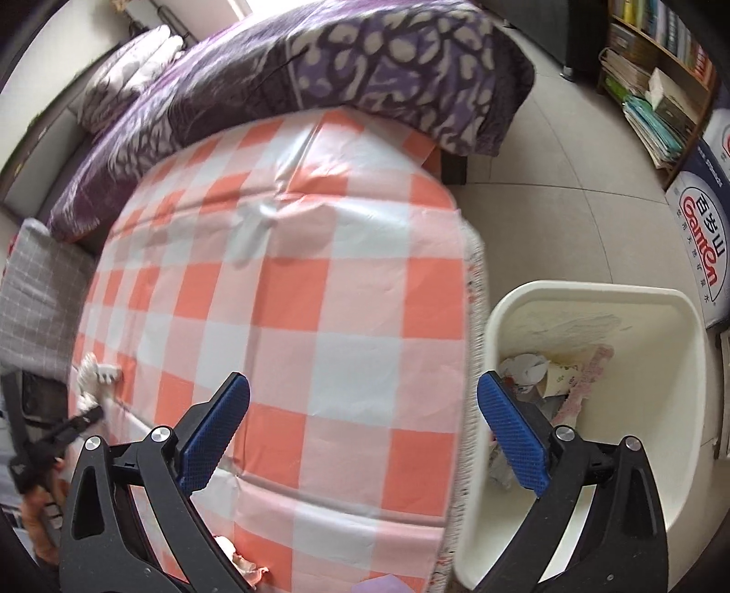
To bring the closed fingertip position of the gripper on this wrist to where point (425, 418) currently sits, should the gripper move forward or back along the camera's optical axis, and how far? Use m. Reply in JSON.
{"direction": "forward", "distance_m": 0.025}

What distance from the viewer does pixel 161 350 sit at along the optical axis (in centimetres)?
22.9

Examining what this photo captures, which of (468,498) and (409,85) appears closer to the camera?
(468,498)

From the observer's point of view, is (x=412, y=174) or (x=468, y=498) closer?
(x=468, y=498)

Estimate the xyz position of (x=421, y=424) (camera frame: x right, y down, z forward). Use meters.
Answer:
(0.034, 0.076, 0.154)

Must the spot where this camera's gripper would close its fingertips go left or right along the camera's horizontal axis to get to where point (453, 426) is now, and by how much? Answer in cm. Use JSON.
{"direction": "right", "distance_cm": 5.1}

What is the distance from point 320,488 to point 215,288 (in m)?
0.189

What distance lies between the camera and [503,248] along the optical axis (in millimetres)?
450

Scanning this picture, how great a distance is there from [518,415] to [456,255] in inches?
5.03

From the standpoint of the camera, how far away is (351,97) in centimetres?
30.9

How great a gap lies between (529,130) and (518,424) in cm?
75.0

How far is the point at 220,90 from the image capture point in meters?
0.308

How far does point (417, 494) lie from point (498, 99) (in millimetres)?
453

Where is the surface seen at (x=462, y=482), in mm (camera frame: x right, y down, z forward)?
(59, 111, 135)

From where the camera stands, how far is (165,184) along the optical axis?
334mm

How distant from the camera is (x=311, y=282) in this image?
20.5cm

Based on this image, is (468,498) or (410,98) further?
(410,98)

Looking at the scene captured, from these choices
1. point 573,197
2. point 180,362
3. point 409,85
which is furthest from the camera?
point 573,197

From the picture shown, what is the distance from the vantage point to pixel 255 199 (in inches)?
9.63

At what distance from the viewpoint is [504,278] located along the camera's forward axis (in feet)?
1.421

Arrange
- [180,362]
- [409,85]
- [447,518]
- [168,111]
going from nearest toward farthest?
[447,518] → [180,362] → [409,85] → [168,111]

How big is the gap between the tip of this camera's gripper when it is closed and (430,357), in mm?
54

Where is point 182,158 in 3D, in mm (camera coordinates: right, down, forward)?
(-310, -238, 359)

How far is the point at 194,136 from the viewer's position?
1.218 feet

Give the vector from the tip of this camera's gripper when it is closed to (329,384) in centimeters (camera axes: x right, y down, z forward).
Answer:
(-2.5, 2.0, 4.8)

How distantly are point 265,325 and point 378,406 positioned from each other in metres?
0.102

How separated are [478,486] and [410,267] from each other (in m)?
0.150
